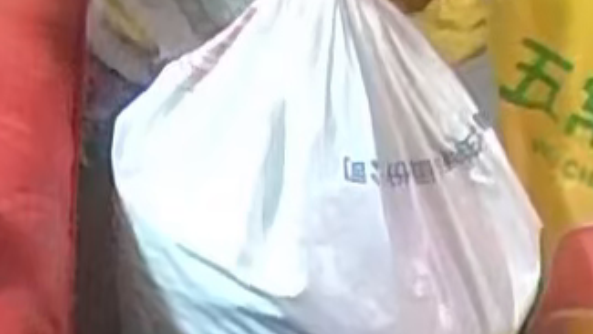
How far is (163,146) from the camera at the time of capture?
2.777 feet

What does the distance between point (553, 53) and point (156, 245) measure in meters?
0.356

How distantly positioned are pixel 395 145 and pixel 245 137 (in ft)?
0.355

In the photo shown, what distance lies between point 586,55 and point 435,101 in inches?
5.80

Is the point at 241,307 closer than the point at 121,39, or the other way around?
the point at 241,307

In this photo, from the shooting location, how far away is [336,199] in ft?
2.521

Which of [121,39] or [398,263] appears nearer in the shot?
[398,263]

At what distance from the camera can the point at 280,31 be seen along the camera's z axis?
781 mm

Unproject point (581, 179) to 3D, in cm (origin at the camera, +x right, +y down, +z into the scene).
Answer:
(22.7, 1.0, 91.7)

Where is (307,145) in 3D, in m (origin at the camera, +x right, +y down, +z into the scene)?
(0.007, -0.015, 0.773)

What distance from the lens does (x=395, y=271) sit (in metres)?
0.795

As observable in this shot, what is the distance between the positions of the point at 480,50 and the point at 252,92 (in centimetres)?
133.8

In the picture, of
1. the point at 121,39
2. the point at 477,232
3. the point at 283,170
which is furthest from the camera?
the point at 121,39

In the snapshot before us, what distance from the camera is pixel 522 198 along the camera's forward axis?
87.4 cm

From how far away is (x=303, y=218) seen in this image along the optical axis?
76.4 centimetres

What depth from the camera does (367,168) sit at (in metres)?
0.787

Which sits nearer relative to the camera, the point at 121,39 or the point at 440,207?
the point at 440,207

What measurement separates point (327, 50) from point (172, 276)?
0.647ft

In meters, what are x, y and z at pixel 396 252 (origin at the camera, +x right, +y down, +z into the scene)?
(0.069, 0.059, 0.795)

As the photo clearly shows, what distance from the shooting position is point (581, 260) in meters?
0.915

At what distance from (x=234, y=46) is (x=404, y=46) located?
127 mm

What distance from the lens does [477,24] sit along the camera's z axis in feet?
6.808

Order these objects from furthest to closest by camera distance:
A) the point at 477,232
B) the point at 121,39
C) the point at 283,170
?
the point at 121,39 → the point at 477,232 → the point at 283,170
